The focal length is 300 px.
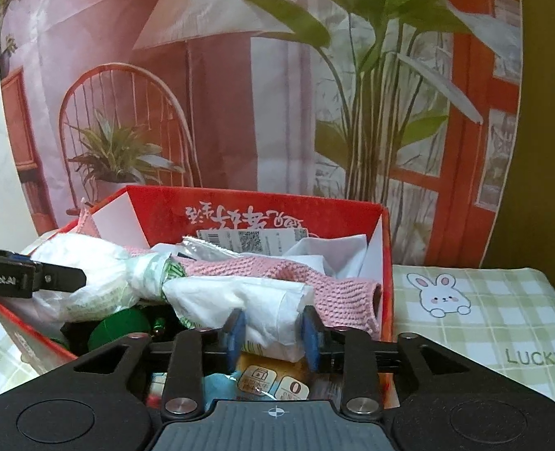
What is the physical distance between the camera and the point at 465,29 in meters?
0.28

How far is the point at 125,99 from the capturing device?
493 millimetres

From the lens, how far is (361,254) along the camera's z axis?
285 millimetres

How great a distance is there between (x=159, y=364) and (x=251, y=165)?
0.43 m

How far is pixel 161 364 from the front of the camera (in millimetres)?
81

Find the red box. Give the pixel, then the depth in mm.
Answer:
[385,244], 222 mm

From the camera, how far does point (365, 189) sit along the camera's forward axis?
0.44 meters

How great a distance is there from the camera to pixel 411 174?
0.40 metres

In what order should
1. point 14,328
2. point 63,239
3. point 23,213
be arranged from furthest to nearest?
1. point 23,213
2. point 63,239
3. point 14,328

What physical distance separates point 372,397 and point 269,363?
9.7cm

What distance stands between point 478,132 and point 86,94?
2.321 ft

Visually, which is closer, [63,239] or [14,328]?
[14,328]

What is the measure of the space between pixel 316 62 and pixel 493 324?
40.4 cm

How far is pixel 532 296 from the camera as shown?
0.31 m

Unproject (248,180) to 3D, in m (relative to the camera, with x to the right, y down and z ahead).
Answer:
(-0.047, -0.074, 0.501)

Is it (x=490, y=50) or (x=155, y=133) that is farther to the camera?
(x=155, y=133)

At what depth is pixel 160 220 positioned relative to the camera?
1.165ft

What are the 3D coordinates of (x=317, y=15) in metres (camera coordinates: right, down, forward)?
(0.055, -0.284, 0.343)
